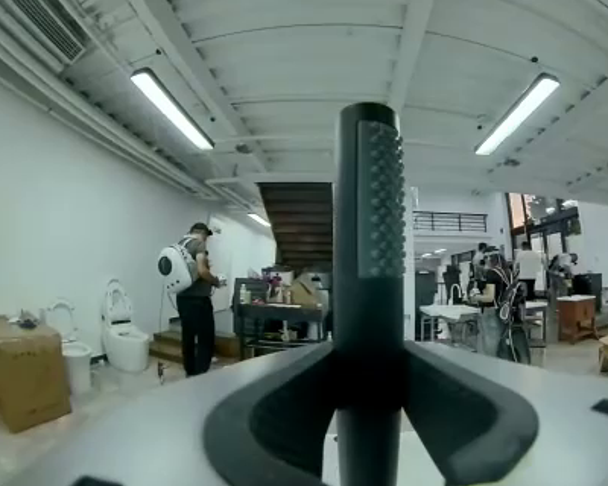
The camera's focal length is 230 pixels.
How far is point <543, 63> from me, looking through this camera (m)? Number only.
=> 0.81
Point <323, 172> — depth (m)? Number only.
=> 3.21
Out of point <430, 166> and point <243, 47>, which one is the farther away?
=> point <430, 166>
